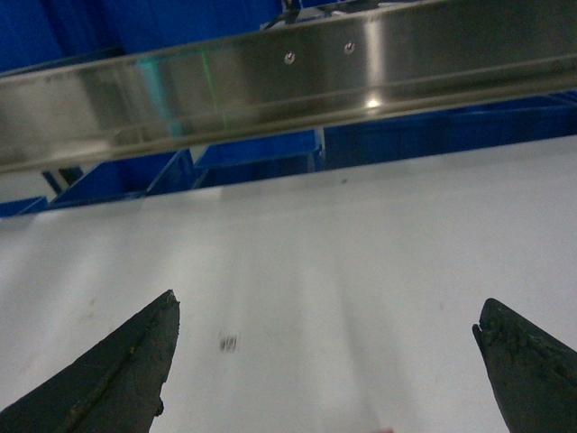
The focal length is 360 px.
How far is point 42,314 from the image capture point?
1.156 ft

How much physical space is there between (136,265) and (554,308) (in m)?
0.38

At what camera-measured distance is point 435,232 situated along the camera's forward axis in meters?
0.35

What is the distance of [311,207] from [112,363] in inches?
13.67

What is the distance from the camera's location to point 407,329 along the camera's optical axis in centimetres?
27.8

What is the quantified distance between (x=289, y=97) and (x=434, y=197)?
18.6 cm

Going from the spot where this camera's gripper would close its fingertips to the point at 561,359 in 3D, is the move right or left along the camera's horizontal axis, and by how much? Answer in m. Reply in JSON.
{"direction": "right", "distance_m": 0.048}

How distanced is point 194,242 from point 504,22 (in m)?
0.36

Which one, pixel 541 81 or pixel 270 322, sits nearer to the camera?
pixel 270 322

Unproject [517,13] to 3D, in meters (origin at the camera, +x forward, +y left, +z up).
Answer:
(0.314, -0.190, 0.185)

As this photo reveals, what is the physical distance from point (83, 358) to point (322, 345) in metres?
0.23

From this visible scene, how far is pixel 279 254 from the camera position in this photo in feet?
1.19

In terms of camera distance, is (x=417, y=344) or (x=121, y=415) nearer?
(x=121, y=415)

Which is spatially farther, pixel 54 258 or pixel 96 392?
pixel 54 258

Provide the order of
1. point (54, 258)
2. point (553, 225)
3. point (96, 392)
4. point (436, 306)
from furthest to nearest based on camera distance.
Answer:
point (54, 258), point (553, 225), point (436, 306), point (96, 392)

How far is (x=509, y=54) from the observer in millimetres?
336

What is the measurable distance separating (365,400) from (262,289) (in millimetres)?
132

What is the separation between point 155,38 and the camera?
0.77 m

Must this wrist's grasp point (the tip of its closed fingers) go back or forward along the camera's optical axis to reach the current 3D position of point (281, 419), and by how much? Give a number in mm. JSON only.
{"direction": "forward", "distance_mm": 141}

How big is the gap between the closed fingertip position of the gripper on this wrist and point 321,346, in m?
0.19

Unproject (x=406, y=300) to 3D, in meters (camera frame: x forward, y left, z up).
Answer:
(0.299, -0.089, -0.062)

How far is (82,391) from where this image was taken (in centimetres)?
6.4

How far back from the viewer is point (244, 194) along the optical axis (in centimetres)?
44.9

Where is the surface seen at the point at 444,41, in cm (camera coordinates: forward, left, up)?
(32.8, -13.3, 16.7)

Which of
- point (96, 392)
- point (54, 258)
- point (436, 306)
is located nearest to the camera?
point (96, 392)

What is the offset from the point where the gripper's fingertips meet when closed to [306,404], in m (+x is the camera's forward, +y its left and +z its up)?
(0.145, 0.003, -0.099)

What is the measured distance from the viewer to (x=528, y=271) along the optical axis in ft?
1.00
